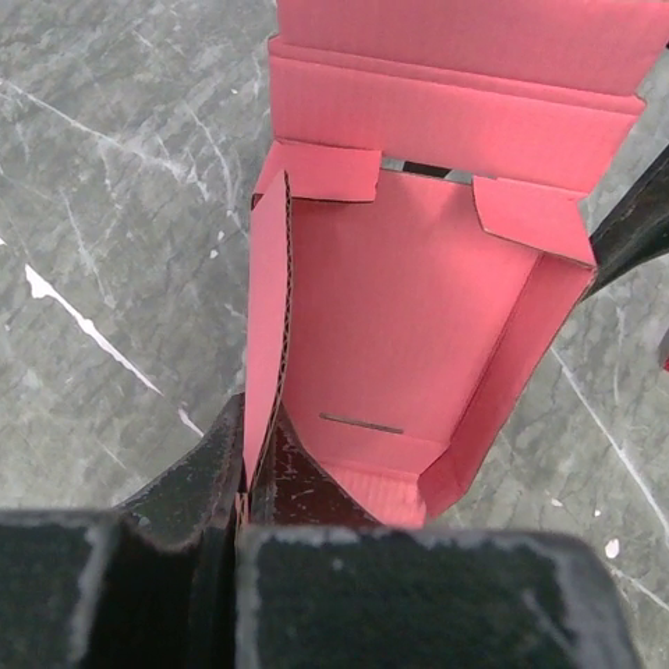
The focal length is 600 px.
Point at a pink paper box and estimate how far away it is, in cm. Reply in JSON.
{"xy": [420, 272], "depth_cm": 16.3}
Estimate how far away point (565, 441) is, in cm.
27.0
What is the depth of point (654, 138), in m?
0.308
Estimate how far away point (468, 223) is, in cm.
15.0
